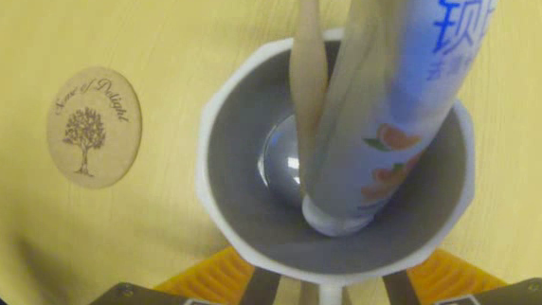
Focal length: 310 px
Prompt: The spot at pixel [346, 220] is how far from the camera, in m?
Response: Roughly 0.097 meters

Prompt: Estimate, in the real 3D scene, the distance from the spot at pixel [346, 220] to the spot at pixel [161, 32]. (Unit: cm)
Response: Roughly 18.5 centimeters

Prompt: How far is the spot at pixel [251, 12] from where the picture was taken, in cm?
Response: Roughly 18.8 centimeters

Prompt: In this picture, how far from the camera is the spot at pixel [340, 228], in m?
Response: Roughly 0.103 meters

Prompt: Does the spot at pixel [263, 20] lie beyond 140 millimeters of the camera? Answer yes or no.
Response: Yes

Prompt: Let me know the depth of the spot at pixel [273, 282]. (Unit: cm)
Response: Roughly 11.8 centimeters

